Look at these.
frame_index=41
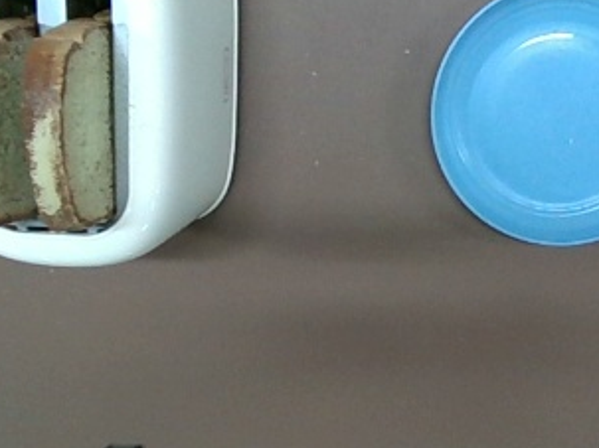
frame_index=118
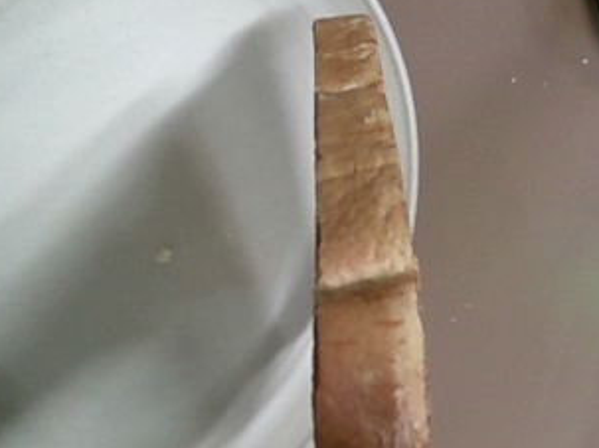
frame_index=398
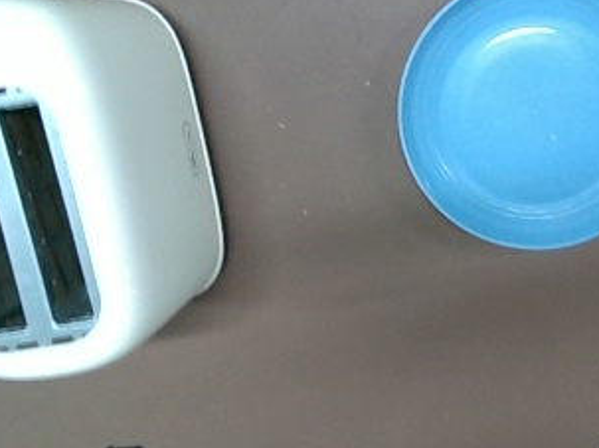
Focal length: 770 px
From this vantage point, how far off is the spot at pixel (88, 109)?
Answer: Roughly 44.4 centimeters.
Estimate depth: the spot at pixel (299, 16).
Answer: Roughly 56.1 centimeters.
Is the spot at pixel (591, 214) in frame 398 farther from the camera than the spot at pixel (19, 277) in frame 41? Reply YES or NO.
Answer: NO.
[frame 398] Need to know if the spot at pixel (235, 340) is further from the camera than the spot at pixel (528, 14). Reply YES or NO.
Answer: YES.
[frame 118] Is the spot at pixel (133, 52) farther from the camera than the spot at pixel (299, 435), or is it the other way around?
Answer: The spot at pixel (299, 435).
